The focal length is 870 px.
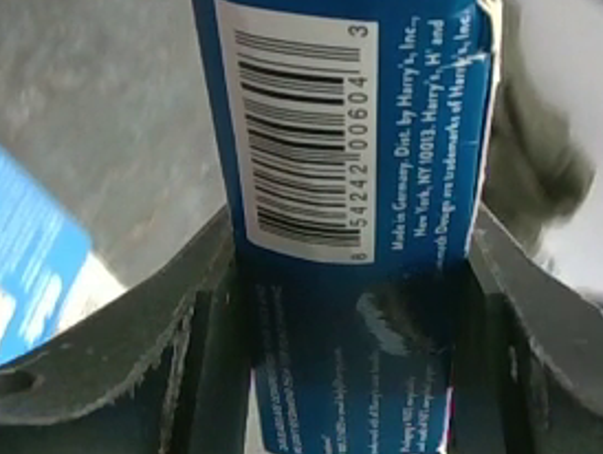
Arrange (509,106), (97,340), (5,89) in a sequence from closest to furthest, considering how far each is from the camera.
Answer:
(97,340), (5,89), (509,106)

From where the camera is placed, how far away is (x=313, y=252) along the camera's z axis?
113 millimetres

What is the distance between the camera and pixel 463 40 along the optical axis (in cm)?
8.5

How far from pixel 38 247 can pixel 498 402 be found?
281mm

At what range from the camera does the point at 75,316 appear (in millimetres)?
358

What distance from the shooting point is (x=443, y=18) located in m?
0.083

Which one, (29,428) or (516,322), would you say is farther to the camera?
(516,322)

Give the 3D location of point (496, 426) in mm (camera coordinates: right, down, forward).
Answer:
(21, 21, 95)

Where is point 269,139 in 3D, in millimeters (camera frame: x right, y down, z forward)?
(-4, -10, 100)

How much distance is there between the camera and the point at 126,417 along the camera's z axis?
6.9 centimetres

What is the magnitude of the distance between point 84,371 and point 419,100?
43 millimetres

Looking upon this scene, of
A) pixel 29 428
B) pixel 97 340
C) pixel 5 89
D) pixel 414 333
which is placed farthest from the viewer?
pixel 5 89

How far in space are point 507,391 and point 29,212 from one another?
0.287 m

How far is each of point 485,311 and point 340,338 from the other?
0.031 m

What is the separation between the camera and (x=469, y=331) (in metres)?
0.113

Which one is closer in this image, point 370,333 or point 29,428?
point 29,428

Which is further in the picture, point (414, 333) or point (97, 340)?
point (414, 333)

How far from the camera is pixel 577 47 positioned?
2.615 ft

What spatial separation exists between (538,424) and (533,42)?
2.604ft

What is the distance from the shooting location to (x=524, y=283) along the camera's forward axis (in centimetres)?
10.3

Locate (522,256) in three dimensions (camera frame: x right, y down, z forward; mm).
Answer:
(29, 4, 112)

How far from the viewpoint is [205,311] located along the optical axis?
0.327 feet
